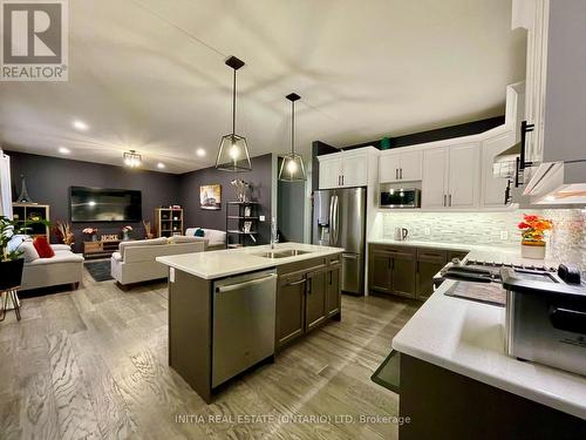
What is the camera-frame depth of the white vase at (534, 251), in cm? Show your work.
Edge pixels: (520, 251), (545, 251)
Physical size across the view ≈ 24.8 cm
Size in pixels = 545 − 520 = 25 px
Focal length ≈ 230 px
Depth = focal length × physical size / size in pixels = 230 × 24.8 / 25 = 228.2 cm
